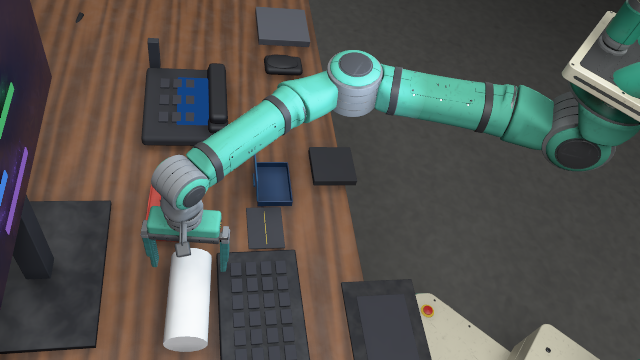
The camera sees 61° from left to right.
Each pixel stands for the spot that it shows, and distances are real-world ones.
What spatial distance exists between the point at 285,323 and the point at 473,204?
1.534 m

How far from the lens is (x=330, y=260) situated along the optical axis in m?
1.341

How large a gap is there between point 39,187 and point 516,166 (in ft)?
7.075

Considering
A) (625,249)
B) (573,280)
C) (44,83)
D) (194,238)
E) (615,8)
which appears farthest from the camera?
(615,8)

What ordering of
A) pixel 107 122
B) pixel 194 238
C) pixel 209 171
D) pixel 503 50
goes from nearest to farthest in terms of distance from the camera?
pixel 209 171
pixel 194 238
pixel 107 122
pixel 503 50

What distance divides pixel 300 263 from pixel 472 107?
56.8cm

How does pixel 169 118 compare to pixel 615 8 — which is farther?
pixel 615 8

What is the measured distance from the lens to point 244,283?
4.083ft

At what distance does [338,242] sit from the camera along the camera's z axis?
4.515 feet

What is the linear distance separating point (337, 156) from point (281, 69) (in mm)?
366

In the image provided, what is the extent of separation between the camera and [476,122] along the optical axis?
1019mm

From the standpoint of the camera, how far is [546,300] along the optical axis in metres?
2.258

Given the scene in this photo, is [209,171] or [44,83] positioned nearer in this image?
[209,171]

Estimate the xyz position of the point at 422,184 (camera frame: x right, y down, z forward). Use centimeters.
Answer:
(47.5, 2.1, 251.9)

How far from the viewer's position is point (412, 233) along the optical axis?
92.23 inches

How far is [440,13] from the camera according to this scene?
3.382m

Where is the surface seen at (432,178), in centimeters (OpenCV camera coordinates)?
(52.9, -0.7, 255.2)

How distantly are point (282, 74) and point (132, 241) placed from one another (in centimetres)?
71.2

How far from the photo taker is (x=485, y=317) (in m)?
2.161

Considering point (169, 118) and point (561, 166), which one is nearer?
point (561, 166)

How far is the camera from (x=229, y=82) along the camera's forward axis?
1.649 metres

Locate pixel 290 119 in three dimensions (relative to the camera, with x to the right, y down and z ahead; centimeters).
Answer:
(-5.4, -11.0, 98.5)

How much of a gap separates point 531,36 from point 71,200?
3000 mm
